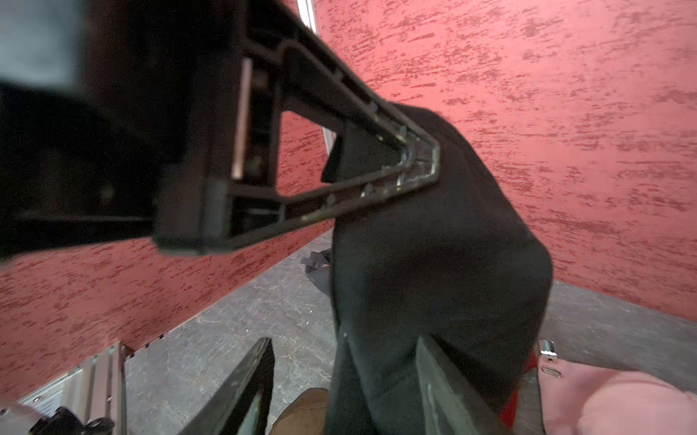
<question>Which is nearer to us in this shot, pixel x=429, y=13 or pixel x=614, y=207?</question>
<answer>pixel x=614, y=207</answer>
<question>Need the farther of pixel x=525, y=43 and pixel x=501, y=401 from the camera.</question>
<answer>pixel x=525, y=43</answer>
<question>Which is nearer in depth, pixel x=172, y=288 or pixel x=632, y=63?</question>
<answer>pixel x=632, y=63</answer>
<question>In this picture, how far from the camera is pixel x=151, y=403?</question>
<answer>17.3 in</answer>
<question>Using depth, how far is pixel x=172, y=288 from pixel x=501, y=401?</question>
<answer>29.7 in</answer>
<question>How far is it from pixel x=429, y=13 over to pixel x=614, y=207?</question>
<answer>18.2 in</answer>
